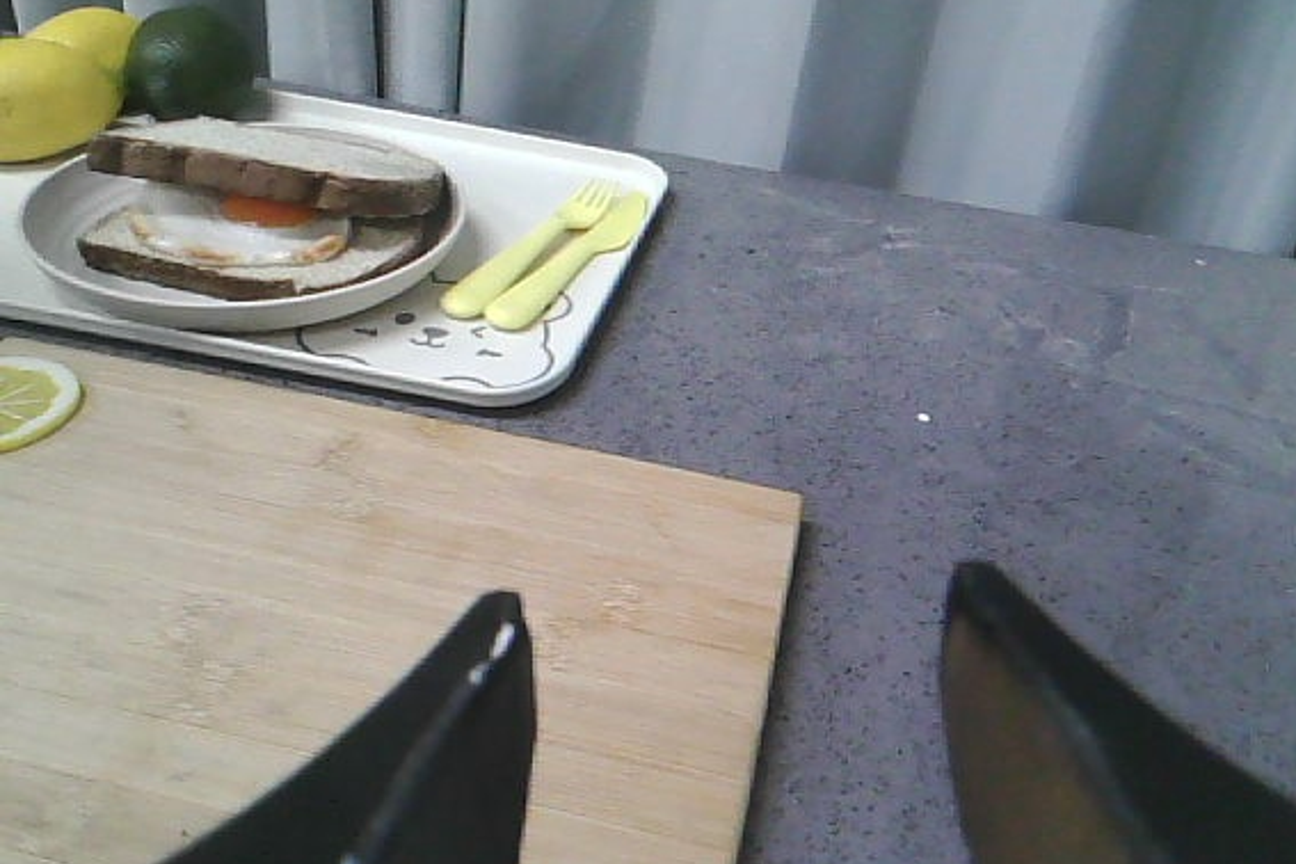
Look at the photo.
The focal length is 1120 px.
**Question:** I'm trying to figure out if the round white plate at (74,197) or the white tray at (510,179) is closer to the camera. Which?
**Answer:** round white plate

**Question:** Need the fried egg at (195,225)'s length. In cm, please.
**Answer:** 10

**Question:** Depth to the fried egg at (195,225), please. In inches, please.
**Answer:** 20

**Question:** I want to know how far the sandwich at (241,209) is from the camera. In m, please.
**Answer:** 0.53

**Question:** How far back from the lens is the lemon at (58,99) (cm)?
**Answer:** 59

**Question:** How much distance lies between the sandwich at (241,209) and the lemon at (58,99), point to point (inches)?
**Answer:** 6

